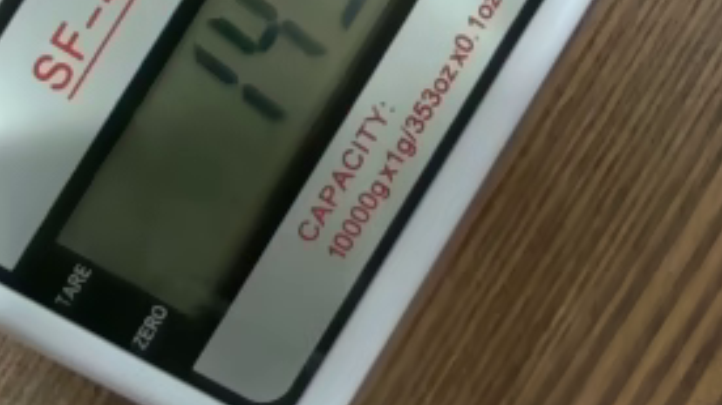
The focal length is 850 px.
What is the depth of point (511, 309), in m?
0.13
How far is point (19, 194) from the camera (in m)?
0.10
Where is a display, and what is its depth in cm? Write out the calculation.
Pixel: (289, 16)
Endpoints: (165, 57), (308, 140)
Span in the image = √((308 − 165)² + (140 − 57)²) = 165 px
Actual span ≈ 2.0 cm
Depth = focal length × actual span / span in the image = 850 × 2.0 / 165 = 10.3 cm
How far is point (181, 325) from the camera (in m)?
0.10
